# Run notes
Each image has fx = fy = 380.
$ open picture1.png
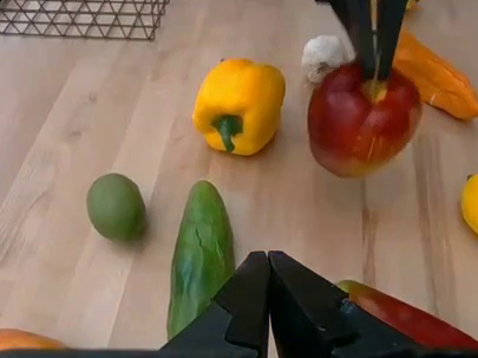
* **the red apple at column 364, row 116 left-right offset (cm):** 7.6 to the right
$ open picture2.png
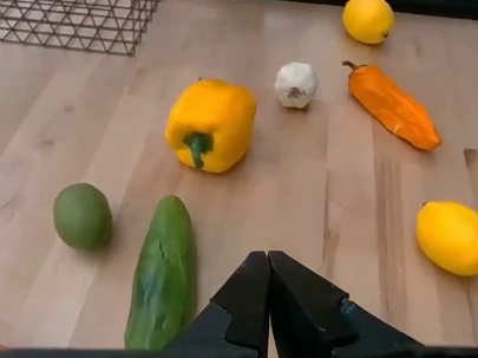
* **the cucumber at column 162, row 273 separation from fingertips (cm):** 17.8
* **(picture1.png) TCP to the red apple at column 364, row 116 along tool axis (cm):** 15.7
